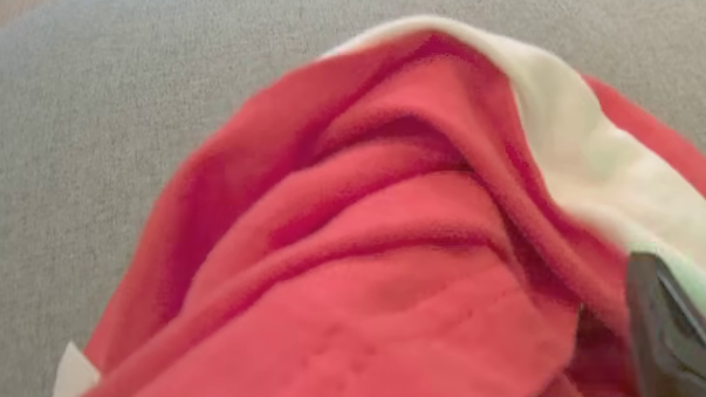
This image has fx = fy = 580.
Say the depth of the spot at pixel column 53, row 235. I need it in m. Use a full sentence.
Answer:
The range from the camera to the spot at pixel column 53, row 235 is 0.273 meters.
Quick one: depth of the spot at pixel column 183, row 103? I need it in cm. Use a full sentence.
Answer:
Seen from the camera, the spot at pixel column 183, row 103 lies at a depth of 28.9 centimeters.
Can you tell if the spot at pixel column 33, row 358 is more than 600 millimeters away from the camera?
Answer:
No
